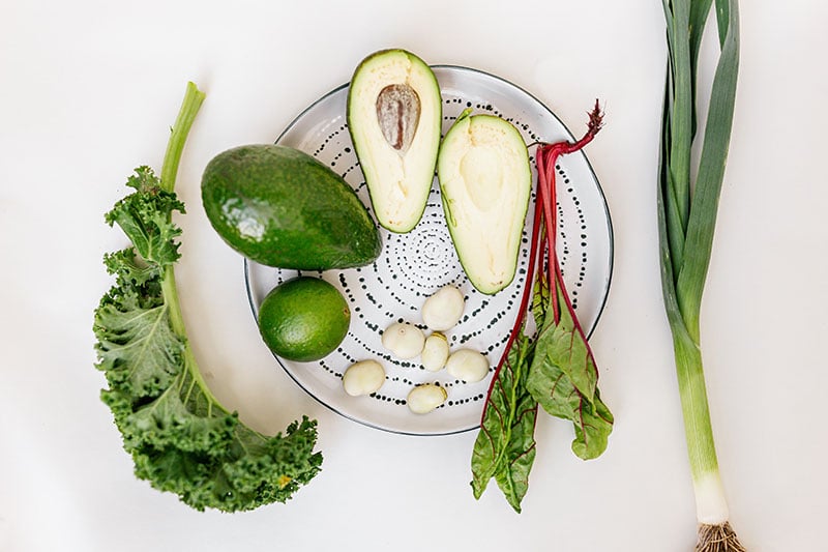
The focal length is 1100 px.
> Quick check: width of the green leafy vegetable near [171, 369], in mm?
136 millimeters
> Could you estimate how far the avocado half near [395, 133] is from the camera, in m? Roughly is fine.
0.69 meters
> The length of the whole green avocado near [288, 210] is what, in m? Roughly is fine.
0.12 meters
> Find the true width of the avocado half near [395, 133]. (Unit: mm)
55 millimeters
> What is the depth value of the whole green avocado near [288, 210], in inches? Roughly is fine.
26 inches
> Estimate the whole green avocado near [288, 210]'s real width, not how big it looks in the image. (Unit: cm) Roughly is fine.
7 centimeters
